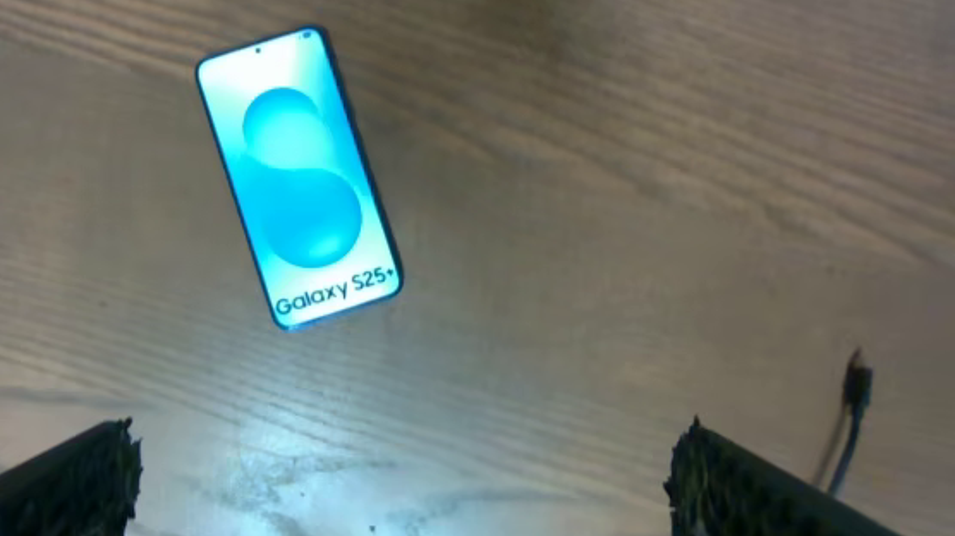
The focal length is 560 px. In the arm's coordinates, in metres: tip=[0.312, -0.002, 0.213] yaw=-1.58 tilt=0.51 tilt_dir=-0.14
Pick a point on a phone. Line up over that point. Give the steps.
Phone: at (320, 237)
Going straight down, the gripper lands at: (378, 335)
Error right in the image ~ -0.033 m
Error up in the image ~ 0.055 m
Image right, in the arm's axes = (cos(yaw), sin(yaw)) = (cos(-1.58), sin(-1.58)) = (-0.009, -1.000)
Image up, in the arm's axes = (-sin(yaw), cos(yaw)) = (1.000, -0.009)
Move = error right * image right + error up * image up = -0.033 * (-0.009, -1.000) + 0.055 * (1.000, -0.009) = (0.055, 0.033) m
Target = tip + move = (0.312, -0.002) + (0.055, 0.033) = (0.367, 0.031) m
Distance to move = sqrt(0.055**2 + 0.033**2) = 0.064 m
Lined up before moving (within 0.02 m)? 0.064 >= 0.02, so no
